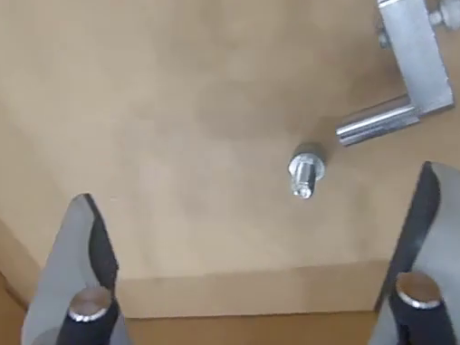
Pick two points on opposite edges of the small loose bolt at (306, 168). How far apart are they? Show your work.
Actual span ≈ 1.9 cm
Edges: (306, 143), (306, 198)
Span in the image = 198 - 143 = 55 px
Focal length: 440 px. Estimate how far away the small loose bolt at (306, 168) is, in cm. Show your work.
Distance = focal length × actual span / span in the image = 440 × 1.9 / 55 = 15.2 cm
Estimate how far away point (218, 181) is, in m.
0.169
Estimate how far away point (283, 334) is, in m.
0.202
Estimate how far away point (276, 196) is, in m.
0.168
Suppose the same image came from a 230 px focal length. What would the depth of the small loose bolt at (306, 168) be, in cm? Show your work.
Distance = focal length × actual span / span in the image = 230 × 1.9 / 55 = 7.9 cm
